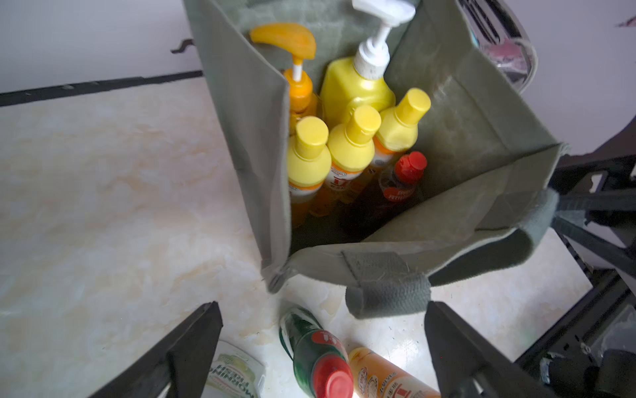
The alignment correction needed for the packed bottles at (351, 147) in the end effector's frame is 3 centimetres right and 2 centimetres up.
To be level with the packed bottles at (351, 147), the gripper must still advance 16 centimetres.
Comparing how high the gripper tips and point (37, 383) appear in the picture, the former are higher.
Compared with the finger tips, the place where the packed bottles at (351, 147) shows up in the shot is higher.
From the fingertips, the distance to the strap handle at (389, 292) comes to 5 centimetres.
